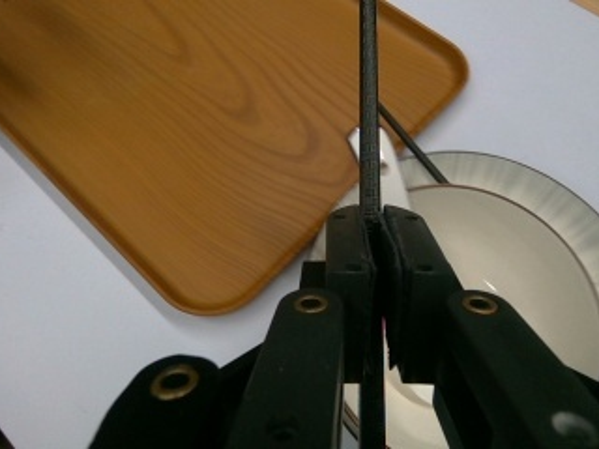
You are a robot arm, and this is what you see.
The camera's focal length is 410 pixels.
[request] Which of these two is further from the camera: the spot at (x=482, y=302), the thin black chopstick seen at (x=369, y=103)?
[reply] That's the thin black chopstick seen at (x=369, y=103).
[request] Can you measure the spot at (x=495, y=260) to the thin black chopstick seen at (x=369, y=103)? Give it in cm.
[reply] About 12.6cm.
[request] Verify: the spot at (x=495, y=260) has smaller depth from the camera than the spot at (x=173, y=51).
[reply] Yes.
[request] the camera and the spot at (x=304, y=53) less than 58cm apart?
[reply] Yes.
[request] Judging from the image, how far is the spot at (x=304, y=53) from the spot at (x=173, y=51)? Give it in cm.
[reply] 9.6cm or so.
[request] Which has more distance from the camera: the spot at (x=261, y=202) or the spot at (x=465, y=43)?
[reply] That's the spot at (x=465, y=43).
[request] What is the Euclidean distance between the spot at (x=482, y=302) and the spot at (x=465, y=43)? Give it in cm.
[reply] ~30.1cm
